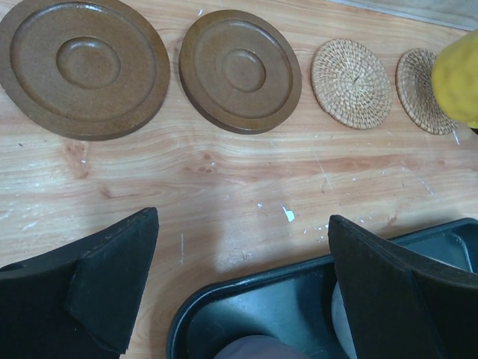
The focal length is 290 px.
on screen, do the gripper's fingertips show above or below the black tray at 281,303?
Above.
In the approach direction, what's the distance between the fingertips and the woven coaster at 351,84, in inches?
7.2 in.
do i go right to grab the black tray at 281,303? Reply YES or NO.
YES.
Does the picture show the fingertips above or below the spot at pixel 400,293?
Above.
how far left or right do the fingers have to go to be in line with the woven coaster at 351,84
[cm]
10.5 cm right.
